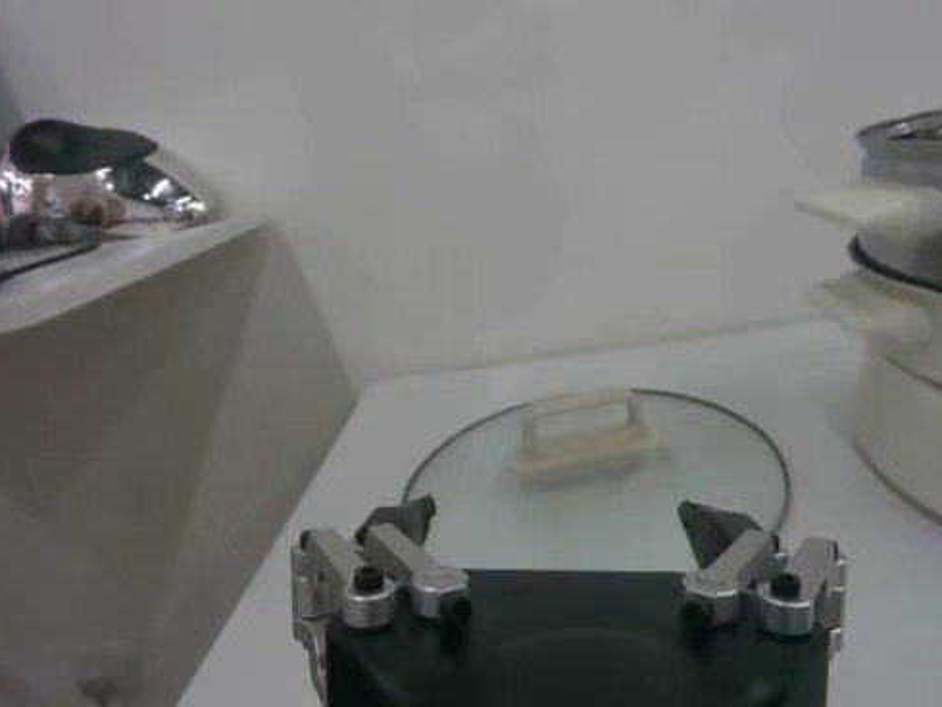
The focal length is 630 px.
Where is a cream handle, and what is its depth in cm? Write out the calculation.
Pixel: (552, 452)
Edge pixels: (522, 440), (645, 416)
Span in pixels = sqrt((645 - 522)^2 + (440 - 416)^2) = 125 px
True span ≈ 9.0 cm
Depth = focal length * true span / span in pixels = 630 * 9.0 / 125 = 45.4 cm
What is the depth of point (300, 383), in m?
0.73
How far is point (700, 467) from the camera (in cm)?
46.0
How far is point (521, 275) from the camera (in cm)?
67.8
